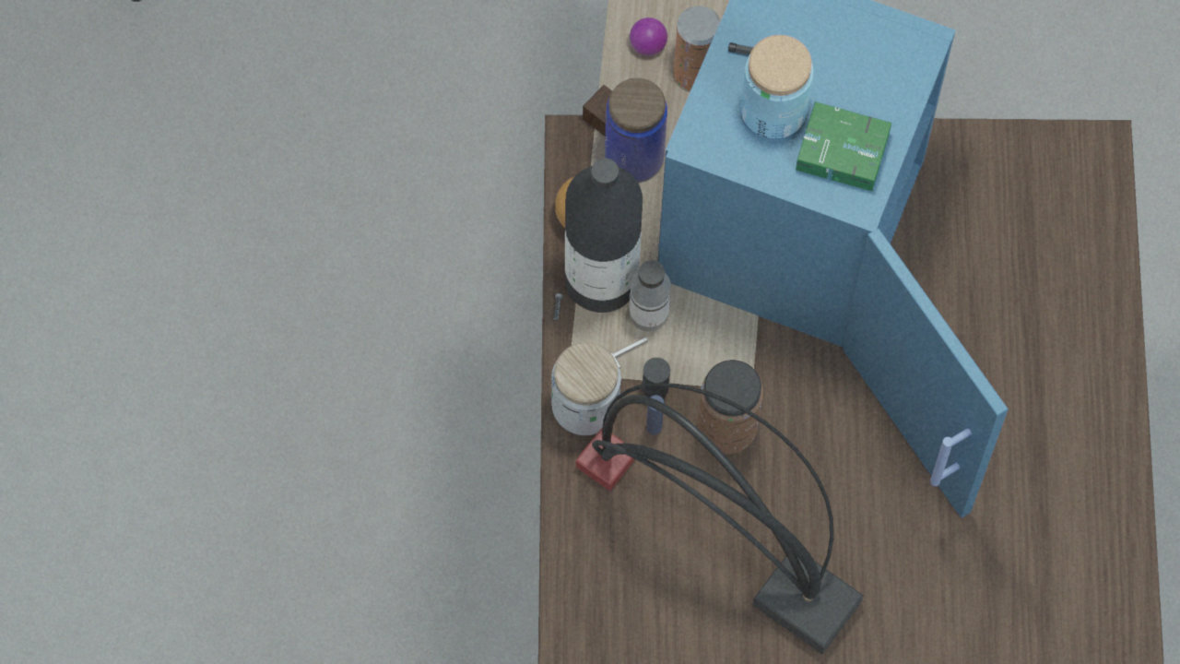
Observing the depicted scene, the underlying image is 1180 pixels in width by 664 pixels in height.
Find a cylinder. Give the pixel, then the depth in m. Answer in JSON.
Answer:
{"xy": [654, 418], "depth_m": 3.833}

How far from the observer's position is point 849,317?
12.597 ft

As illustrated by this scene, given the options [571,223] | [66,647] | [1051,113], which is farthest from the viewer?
[1051,113]

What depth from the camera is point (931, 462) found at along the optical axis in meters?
3.836

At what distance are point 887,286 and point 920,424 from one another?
0.752 ft

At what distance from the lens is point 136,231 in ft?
16.353

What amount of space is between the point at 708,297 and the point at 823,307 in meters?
0.168

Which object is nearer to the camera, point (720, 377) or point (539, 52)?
point (720, 377)

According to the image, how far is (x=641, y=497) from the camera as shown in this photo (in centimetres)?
385.7

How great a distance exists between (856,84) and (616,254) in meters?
0.343

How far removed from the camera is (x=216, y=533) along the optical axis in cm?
480.8

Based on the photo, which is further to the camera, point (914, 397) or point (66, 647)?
point (66, 647)

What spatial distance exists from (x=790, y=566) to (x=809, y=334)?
301mm

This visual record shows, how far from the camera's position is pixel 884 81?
12.044 feet

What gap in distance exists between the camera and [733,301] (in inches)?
154.68

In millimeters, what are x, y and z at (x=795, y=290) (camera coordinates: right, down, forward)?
(237, -49, 3828)

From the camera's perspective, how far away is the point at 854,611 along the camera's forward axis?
12.472ft

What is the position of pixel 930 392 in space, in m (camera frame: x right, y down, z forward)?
(0.381, 0.067, 3.697)
